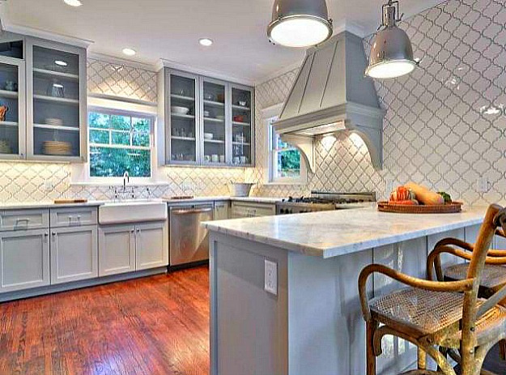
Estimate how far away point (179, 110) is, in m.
4.422
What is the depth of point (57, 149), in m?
3.502
